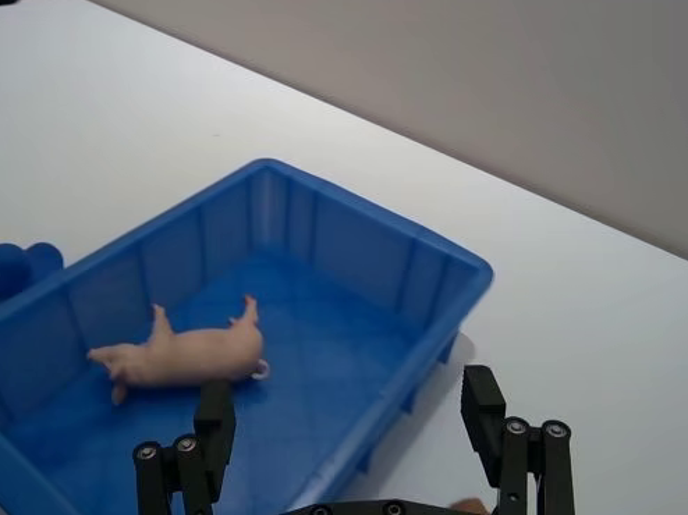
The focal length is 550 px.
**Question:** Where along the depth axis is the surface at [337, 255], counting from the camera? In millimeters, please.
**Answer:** about 377mm

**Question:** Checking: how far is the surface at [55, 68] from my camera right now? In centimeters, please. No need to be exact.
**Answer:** about 60cm

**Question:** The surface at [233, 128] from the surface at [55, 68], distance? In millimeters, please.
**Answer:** about 236mm

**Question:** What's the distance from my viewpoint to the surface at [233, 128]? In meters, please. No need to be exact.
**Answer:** about 0.55m

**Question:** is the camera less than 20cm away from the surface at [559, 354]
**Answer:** no

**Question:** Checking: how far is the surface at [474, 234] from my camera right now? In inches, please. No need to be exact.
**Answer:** about 18in

